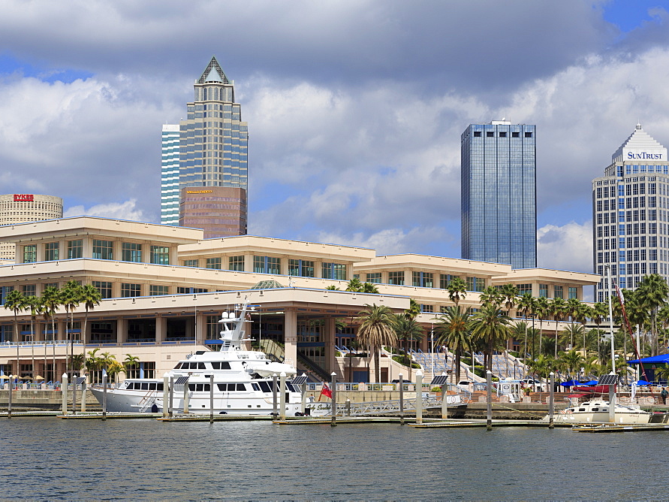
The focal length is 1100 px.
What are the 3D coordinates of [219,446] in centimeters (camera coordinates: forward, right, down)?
(7542, -786, 1334)

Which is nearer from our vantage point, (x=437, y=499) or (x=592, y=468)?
(x=437, y=499)

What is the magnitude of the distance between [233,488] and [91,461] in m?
14.1

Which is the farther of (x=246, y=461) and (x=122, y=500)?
(x=246, y=461)

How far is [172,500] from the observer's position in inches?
2038

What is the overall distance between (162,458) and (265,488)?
14.4 metres

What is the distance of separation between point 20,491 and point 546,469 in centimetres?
2884

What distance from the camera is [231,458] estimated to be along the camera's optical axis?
68158 millimetres

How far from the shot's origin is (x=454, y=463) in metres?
66.3

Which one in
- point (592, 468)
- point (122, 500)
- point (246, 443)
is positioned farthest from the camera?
point (246, 443)

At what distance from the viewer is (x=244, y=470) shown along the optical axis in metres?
62.6

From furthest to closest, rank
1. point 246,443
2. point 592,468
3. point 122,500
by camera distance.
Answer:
point 246,443 → point 592,468 → point 122,500

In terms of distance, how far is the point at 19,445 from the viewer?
76612 mm

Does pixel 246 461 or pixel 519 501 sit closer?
pixel 519 501

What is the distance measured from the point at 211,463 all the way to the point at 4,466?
12.0 metres

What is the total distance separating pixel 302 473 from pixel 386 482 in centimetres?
549

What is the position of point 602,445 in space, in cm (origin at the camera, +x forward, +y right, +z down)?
(7647, 1863, 1350)

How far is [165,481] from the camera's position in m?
57.9

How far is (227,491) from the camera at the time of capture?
179 feet

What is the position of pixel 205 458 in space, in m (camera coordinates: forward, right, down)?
(67.85, -7.95, 12.79)

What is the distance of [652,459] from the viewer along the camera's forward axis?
67338mm

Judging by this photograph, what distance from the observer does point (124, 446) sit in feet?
247

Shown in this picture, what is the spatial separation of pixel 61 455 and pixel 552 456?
31.0m
